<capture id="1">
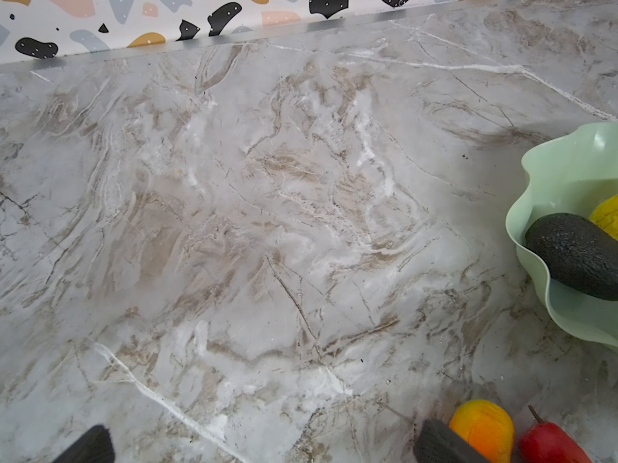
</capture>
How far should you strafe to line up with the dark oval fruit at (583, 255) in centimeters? 27.7 cm to the right.
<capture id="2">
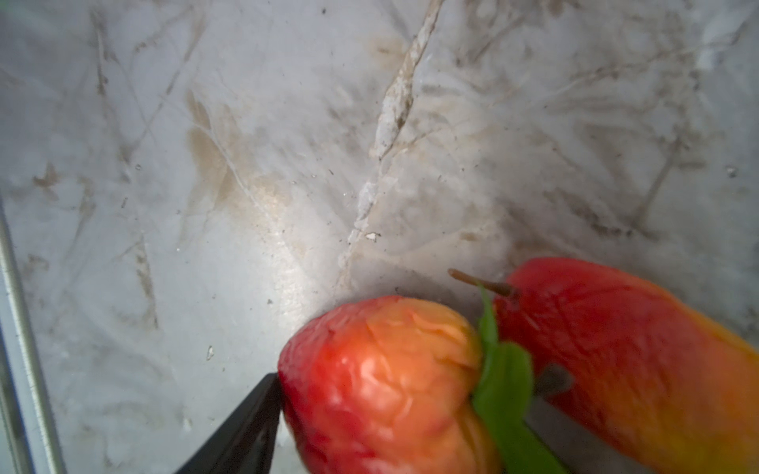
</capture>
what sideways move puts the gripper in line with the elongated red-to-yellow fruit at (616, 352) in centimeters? 5.6 cm to the right.
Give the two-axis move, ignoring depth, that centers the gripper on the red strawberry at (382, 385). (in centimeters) 0.3 cm to the right, then 2.7 cm up.
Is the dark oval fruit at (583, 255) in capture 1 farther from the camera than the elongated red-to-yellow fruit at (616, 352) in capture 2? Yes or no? Yes.
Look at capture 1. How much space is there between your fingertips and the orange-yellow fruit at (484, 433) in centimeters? 23.3 cm.
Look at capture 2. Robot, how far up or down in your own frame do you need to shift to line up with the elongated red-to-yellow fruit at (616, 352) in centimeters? 3.7 cm up.
